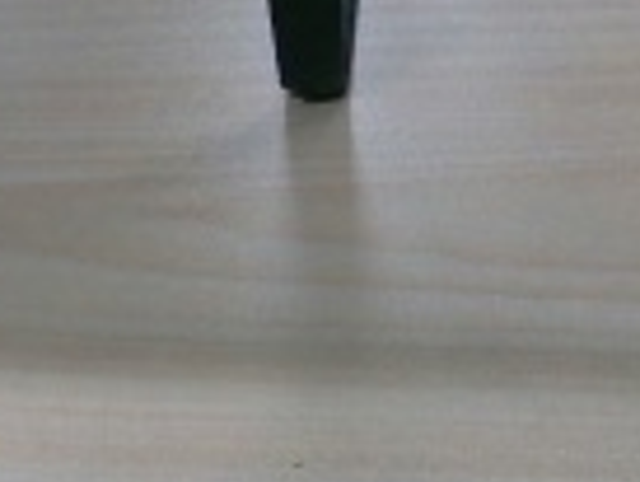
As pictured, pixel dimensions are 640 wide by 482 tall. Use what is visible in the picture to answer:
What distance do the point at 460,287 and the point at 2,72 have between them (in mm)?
135

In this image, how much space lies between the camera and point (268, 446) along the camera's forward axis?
0.545 feet

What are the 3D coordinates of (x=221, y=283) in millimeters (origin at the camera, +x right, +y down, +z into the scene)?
(-19, 8, 194)

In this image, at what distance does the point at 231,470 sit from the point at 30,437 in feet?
0.12

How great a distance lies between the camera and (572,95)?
229mm

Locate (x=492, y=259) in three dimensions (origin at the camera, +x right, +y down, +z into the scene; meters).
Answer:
(0.033, 0.003, 0.193)

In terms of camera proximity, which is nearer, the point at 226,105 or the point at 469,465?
the point at 469,465

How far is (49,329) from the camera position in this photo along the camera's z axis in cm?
18.8

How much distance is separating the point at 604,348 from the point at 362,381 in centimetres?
4.2

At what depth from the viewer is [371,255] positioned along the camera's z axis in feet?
0.64

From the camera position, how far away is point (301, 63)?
0.23 metres

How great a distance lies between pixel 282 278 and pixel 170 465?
0.04 meters

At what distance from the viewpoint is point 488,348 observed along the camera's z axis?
0.18m

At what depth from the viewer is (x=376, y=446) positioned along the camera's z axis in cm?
16.5

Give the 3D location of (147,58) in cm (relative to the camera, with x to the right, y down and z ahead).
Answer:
(-4.3, -4.5, 25.3)

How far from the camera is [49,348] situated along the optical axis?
18.5 centimetres

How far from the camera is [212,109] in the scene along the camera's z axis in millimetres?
235

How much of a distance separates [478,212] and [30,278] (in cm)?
8.9

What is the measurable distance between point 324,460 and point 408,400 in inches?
0.71
